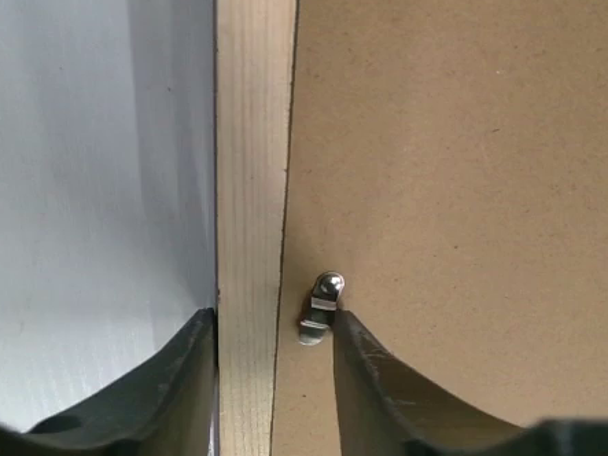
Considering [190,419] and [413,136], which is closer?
[190,419]

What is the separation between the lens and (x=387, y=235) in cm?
13.7

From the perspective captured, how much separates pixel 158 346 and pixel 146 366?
54 millimetres

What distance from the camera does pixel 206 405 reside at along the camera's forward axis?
114 millimetres

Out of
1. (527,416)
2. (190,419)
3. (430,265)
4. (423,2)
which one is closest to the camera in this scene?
(190,419)

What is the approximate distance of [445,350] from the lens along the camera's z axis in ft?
0.51

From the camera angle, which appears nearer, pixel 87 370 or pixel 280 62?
pixel 280 62

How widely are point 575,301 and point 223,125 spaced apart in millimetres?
117

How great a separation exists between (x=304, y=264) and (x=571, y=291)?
0.265 feet

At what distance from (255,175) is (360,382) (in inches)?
1.81

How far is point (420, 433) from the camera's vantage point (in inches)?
2.75

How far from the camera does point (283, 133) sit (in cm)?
10.9

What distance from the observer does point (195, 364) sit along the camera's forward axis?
0.11 meters

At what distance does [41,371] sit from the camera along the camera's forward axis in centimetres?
15.1

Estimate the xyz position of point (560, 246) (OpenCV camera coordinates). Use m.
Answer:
(0.070, 0.005, 0.149)

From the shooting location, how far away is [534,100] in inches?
5.15

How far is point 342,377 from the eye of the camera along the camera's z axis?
0.13 metres

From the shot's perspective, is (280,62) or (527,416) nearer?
(280,62)

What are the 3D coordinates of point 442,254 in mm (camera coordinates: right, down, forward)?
(36, 7, 143)

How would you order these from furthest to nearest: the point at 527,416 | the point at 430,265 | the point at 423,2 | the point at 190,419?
the point at 527,416 > the point at 430,265 > the point at 423,2 > the point at 190,419

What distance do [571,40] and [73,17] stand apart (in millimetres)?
111

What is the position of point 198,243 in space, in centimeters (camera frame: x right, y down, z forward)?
(-2.8, 0.4, 14.1)
